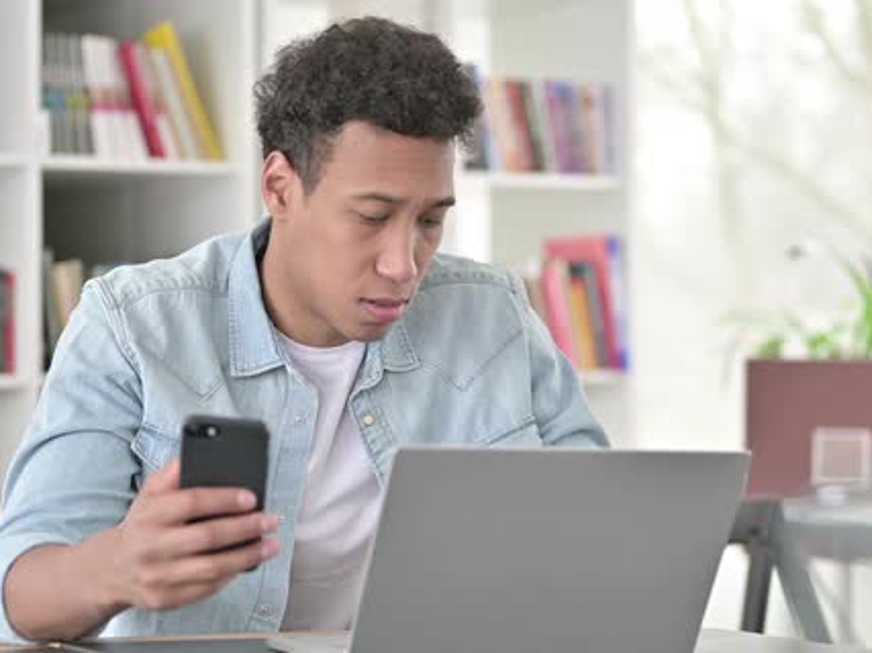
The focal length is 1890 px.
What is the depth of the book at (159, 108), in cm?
353.7
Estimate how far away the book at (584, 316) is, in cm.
394.9
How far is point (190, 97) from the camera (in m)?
3.57
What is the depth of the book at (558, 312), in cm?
393.0
